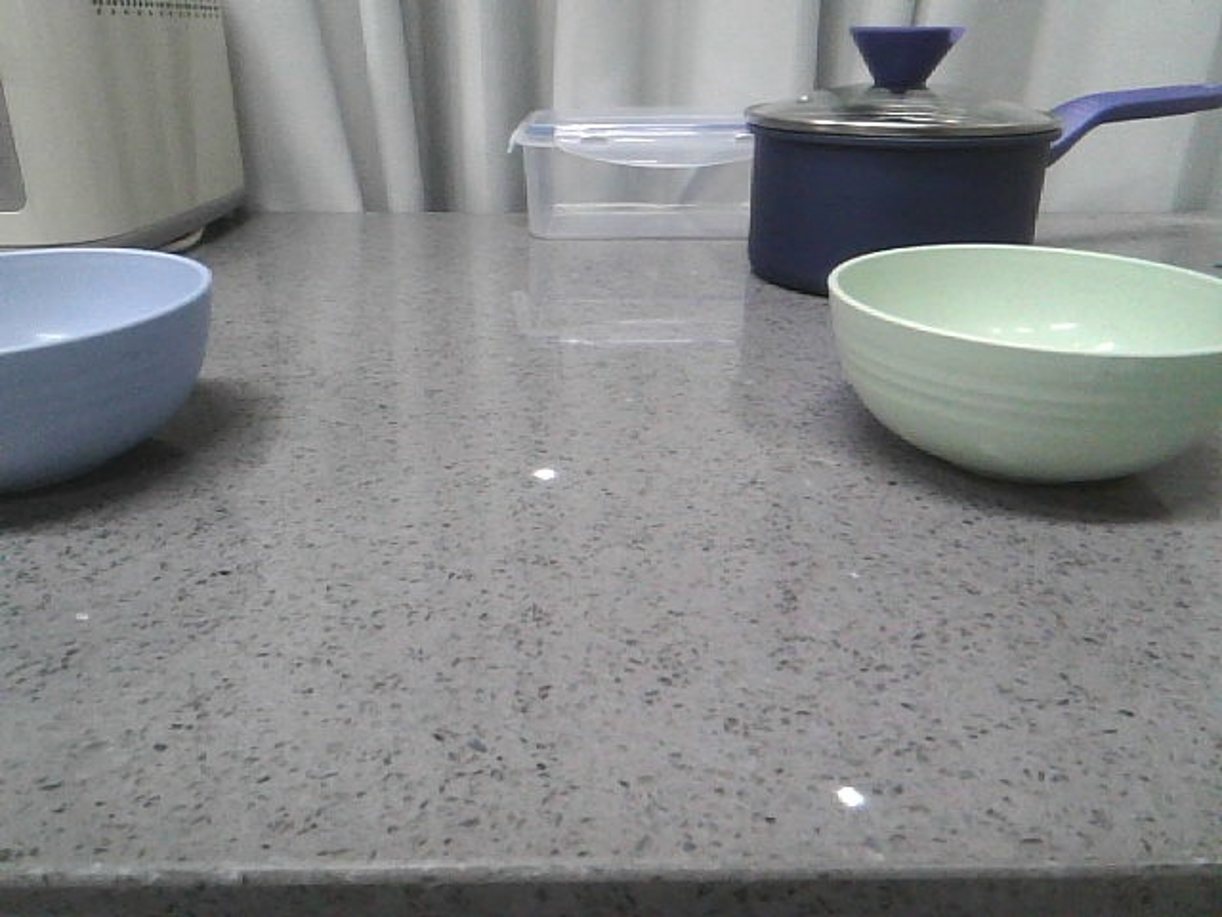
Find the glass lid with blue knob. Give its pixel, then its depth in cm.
(902, 102), 51.6 cm
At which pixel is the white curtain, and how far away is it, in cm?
(352, 106), 78.9 cm
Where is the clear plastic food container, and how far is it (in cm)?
(653, 174), 81.6 cm
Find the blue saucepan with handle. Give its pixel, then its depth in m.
(873, 165), 0.473 m
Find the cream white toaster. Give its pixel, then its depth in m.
(125, 115), 0.522 m
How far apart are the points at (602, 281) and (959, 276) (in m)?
0.32
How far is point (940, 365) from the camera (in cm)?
27.0
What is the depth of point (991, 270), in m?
0.37
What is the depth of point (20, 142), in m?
0.48
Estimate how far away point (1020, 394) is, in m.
0.26
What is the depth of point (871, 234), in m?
0.48
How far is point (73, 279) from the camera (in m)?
0.36
